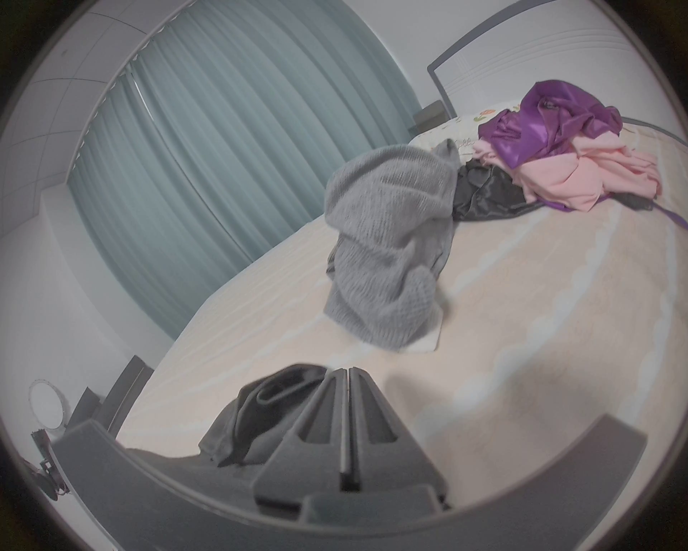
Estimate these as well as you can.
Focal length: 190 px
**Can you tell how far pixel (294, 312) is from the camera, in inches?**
10.3

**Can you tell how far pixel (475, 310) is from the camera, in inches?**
4.5

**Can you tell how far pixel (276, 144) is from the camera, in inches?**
40.4

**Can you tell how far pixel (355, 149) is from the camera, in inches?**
43.1

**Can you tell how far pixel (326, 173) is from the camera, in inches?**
45.5

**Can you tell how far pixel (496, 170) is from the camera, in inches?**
6.7

